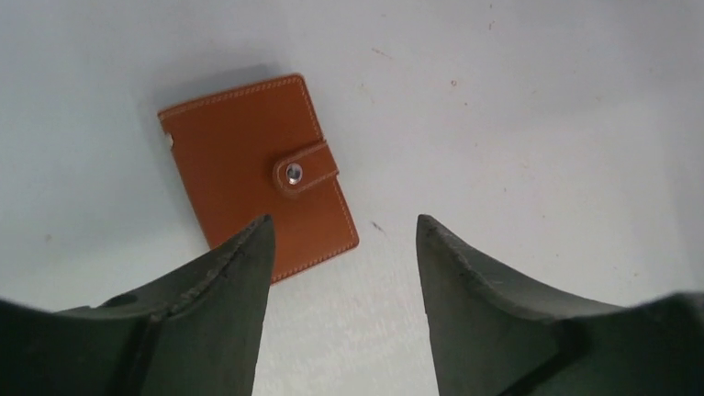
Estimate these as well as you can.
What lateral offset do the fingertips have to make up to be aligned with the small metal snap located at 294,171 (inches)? 1.1 inches left.
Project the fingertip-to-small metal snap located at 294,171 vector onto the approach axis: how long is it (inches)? Approximately 2.1 inches.
